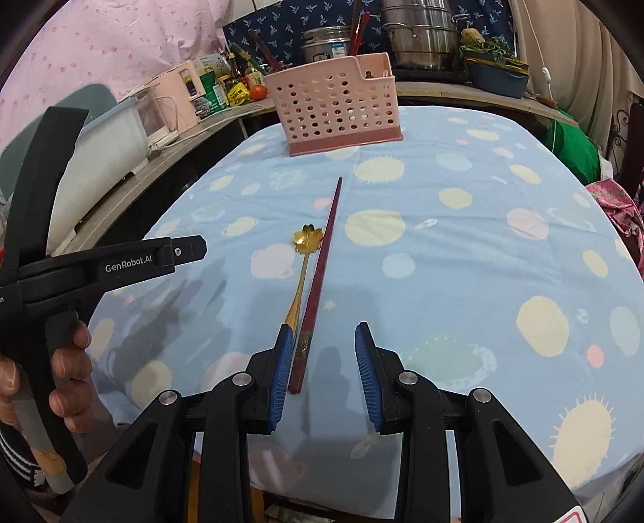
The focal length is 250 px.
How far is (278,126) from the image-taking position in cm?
56.5

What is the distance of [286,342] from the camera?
0.101m

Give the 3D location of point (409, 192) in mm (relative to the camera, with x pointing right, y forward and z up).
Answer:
(88, 236, 79)

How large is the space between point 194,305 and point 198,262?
0.059 m

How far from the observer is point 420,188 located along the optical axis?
0.238 meters

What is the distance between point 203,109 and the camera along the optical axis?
2.362 feet

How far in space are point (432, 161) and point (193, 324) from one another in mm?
317

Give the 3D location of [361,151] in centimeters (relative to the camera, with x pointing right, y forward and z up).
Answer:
(5.3, 32.1, 16.7)

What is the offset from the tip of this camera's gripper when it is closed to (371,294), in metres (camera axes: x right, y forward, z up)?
(0.032, 0.040, 0.020)

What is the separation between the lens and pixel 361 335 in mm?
107

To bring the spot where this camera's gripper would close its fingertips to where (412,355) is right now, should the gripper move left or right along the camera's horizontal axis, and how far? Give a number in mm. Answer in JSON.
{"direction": "right", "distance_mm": 51}

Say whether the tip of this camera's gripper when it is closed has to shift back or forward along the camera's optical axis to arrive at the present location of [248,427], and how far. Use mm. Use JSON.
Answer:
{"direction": "back", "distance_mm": 65}

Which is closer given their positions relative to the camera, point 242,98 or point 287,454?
point 287,454

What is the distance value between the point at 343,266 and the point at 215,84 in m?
0.950

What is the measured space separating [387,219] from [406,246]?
38 millimetres

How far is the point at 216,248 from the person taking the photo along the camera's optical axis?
251mm

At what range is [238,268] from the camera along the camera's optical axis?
0.721ft

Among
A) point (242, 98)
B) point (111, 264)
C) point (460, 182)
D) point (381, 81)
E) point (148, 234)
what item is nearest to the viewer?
point (111, 264)

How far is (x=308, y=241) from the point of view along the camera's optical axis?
0.212m

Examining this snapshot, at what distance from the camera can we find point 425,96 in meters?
0.512

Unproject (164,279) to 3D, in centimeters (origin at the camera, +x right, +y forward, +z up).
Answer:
(-17.9, 24.0, -1.0)

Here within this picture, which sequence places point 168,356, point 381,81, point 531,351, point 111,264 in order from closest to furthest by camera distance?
1. point 111,264
2. point 531,351
3. point 168,356
4. point 381,81

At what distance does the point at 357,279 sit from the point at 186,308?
15.4cm

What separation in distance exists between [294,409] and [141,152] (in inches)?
24.31

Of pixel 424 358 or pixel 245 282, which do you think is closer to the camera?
pixel 424 358

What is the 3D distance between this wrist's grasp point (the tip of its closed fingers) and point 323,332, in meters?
0.029

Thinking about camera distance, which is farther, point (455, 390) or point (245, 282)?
point (245, 282)
